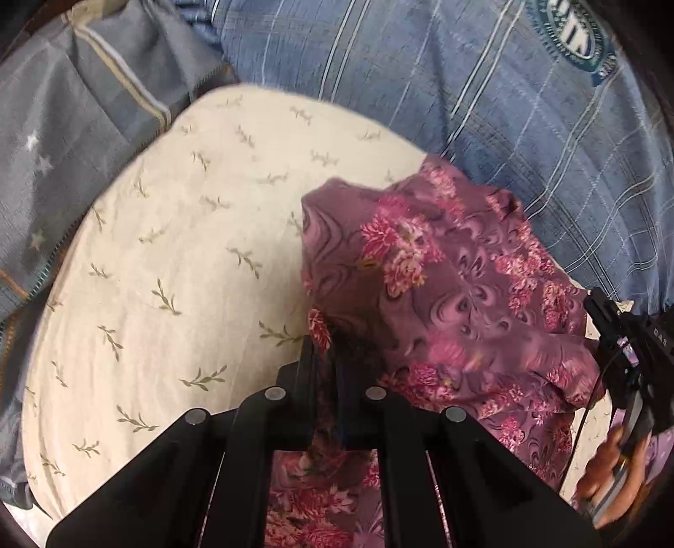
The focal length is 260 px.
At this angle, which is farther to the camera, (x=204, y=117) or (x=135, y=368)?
(x=204, y=117)

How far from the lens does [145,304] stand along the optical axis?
132 millimetres

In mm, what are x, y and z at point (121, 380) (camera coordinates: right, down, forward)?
(-127, 61, 110)

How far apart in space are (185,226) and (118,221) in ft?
0.210

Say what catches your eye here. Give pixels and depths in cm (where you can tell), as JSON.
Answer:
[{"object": "cream leaf-print cloth", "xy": [168, 252], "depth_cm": 14.9}, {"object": "grey star-print cover", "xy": [76, 139]}, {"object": "blue plaid blanket", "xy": [421, 76]}, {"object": "round emblem", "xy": [573, 33]}]

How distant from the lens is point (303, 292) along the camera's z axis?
0.540 feet

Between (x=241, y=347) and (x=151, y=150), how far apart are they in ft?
0.658

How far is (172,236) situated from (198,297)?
0.166 ft

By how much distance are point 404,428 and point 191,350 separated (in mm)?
123

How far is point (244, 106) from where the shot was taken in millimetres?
215

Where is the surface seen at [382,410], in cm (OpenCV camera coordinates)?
(1.6, 4.0, 7.2)

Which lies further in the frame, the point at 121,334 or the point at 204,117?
the point at 204,117

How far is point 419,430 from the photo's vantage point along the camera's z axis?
63mm

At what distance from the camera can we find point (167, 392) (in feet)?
0.386

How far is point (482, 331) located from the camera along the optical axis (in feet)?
0.542

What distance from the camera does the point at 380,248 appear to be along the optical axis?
0.462 feet

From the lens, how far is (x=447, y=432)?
2.42 inches

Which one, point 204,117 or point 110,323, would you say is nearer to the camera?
point 110,323
